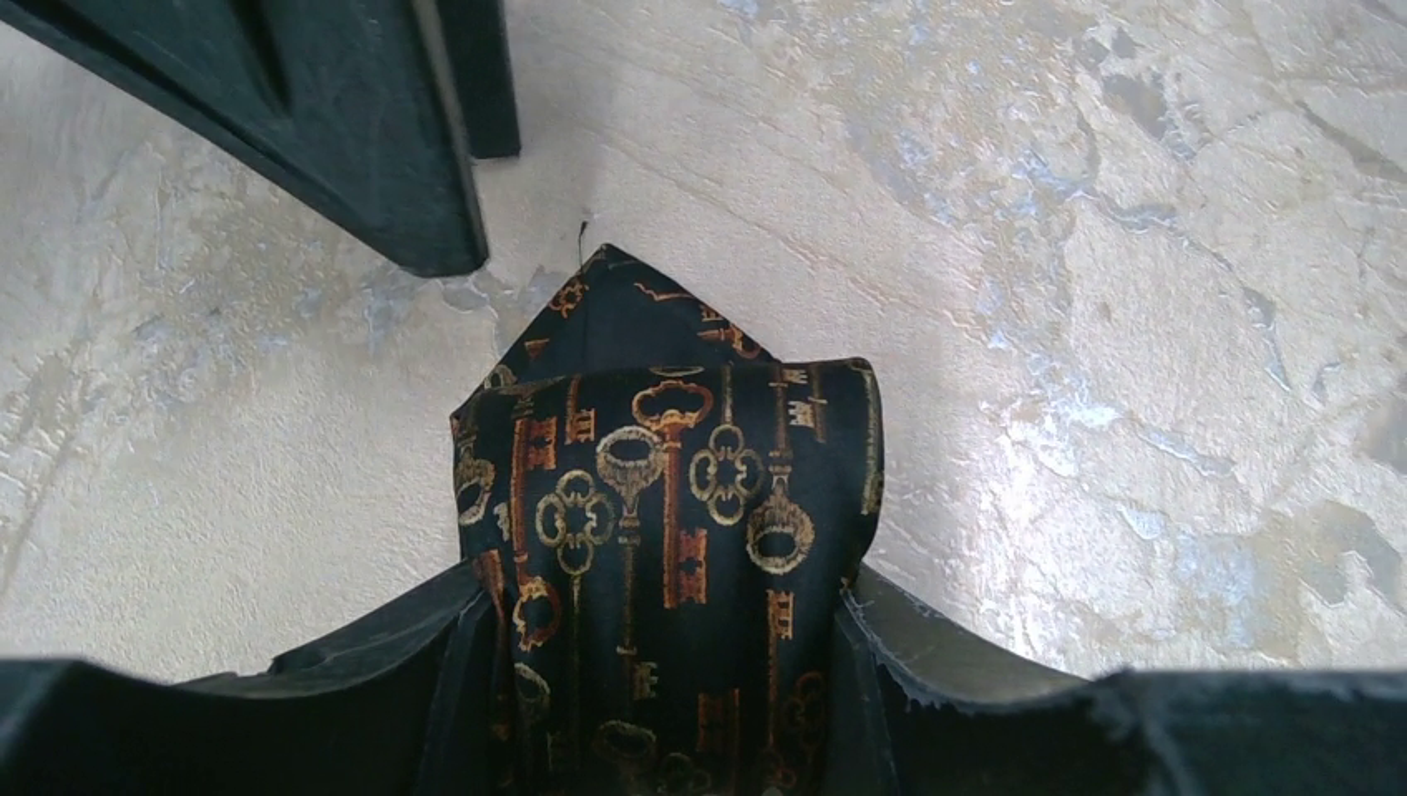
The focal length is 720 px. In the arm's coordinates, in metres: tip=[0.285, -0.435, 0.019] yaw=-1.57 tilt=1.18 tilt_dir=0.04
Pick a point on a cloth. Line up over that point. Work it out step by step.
Cloth: pixel (671, 456)
Spot straight below the gripper: (677, 518)
Gap right in the image ~ 0.007 m
Gap up in the image ~ -0.001 m
Image right, in the arm's axes = (cos(yaw), sin(yaw)) = (cos(-1.57), sin(-1.57)) = (0.001, -1.000)
Image up, in the arm's axes = (-sin(yaw), cos(yaw)) = (1.000, 0.001)
Move = gap right * image right + gap up * image up = 0.007 * (0.001, -1.000) + (-0.001) * (1.000, 0.001) = (-0.001, -0.007) m
Goal = tip + move = (0.285, -0.435) + (-0.001, -0.007) = (0.284, -0.442) m
Distance to move = sqrt((-0.001)**2 + (-0.007)**2) = 0.007 m
Lined up already (within 0.02 m)? 0.007 < 0.02, so yes
